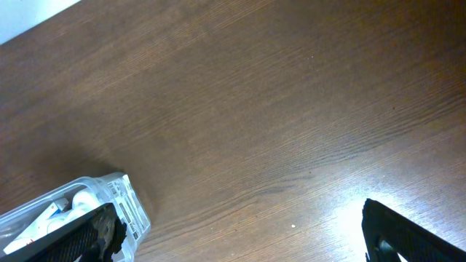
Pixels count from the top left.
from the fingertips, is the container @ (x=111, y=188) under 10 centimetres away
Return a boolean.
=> false
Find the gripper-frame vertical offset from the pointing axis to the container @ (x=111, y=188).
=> 13.8 centimetres down
